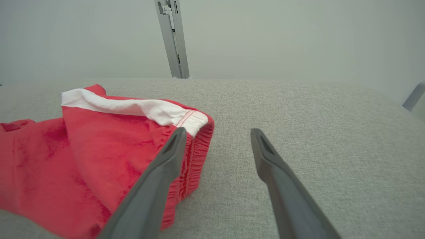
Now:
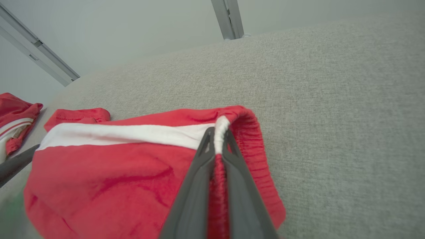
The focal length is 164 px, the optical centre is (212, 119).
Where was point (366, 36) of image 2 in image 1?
[254, 90]
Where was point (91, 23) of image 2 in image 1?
[38, 34]
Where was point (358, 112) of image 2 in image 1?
[238, 129]
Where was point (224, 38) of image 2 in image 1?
[172, 76]
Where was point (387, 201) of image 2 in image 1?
[241, 172]
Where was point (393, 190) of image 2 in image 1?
[246, 166]
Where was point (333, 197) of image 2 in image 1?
[215, 171]
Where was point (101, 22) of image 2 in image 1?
[50, 35]
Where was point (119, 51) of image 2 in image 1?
[61, 66]
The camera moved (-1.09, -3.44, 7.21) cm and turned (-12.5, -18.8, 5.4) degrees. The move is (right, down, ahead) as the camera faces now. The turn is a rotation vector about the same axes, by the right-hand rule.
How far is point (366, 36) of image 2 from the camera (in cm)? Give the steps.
In image 1: (254, 90)
Lens distortion: too large to triangulate
Estimated depth ≈ 17.8 cm
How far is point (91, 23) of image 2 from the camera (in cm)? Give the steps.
In image 1: (38, 34)
Lens distortion: too large to triangulate
Estimated depth ≈ 67.0 cm
